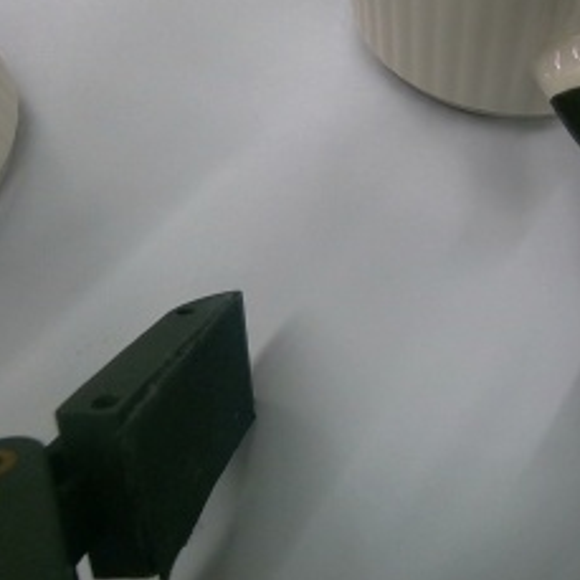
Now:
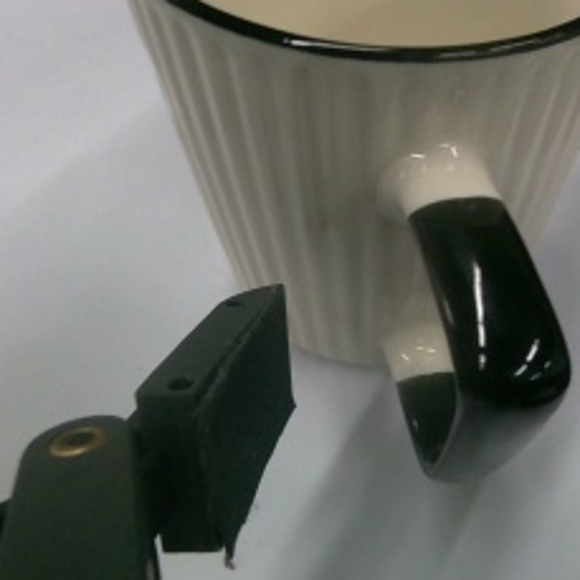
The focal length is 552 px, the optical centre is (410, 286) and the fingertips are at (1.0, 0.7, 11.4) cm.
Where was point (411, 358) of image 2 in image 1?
[565, 68]
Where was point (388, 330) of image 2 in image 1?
[543, 46]
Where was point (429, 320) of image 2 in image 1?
out of view
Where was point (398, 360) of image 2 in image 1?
[552, 73]
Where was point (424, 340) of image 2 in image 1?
[579, 50]
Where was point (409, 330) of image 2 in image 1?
[564, 41]
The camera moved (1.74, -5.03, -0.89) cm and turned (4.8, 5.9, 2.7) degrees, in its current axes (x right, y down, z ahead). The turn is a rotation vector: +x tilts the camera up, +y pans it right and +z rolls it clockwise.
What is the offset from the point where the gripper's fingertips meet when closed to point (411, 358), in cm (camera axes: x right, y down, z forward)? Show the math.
Match in image 1: (565, 68)
Lens distortion: small
Without the rotation = (565, 68) rotated by (-4.8, -5.9, -2.7) degrees = (493, 119)
Disparity in y = 119 − 358 = -239 px
Pixels from centre = 119 − 286 = -167 px
Depth = (focal length × move down − pixels from centre × move ahead) / disparity = (552 × (-5.03) − (-167) × (-0.89)) / (-239) = (-2776.56 − 148.63) / (-239) = -2925.19 / (-239) = 12.2 cm
Right of the camera = (x − centre x) × depth / focal length = (411 − 410) × 12.2 / 552 = 0.0 cm
Down from the camera = (y − centre y) × depth / focal length = (358 − 286) × 12.2 / 552 = 1.6 cm
Offset = (right, down, depth) − fingertips = (0.0, 1.6, 12.2) − (1.0, 0.7, 11.4) = (-1.0, 0.9, 0.8) cm
Between the fingers? maybe
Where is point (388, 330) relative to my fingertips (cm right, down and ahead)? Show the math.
Match in image 1: (543, 46)
Lens distortion: small
Without the rotation = (543, 46) rotated by (-4.8, -5.9, -2.7) degrees = (471, 99)
Disparity in y = 99 − 330 = -231 px
Pixels from centre = 99 − 286 = -187 px
Depth = (focal length × move down − pixels from centre × move ahead) / disparity = (552 × (-5.03) − (-187) × (-0.89)) / (-231) = (-2776.56 − 166.43) / (-231) = -2942.99 / (-231) = 12.7 cm
Right of the camera = (x − centre x) × depth / focal length = (388 − 410) × 12.7 / 552 = -0.5 cm
Down from the camera = (y − centre y) × depth / focal length = (330 − 286) × 12.7 / 552 = 1.0 cm
Offset = (right, down, depth) − fingertips = (-0.5, 1.0, 12.7) − (1.0, 0.7, 11.4) = (-1.5, 0.3, 1.3) cm
Between the fingers? maybe
